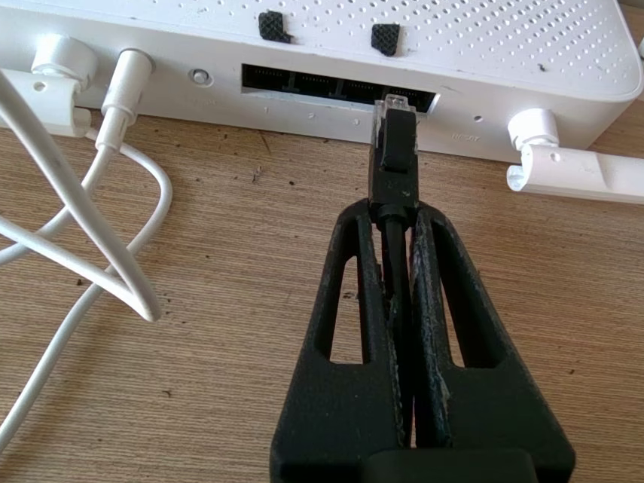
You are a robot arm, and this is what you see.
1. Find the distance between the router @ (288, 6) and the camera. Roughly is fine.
13 cm
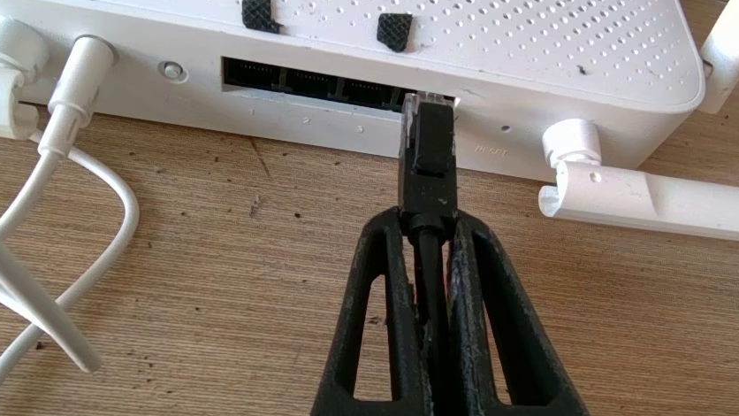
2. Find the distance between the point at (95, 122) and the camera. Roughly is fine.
14 cm
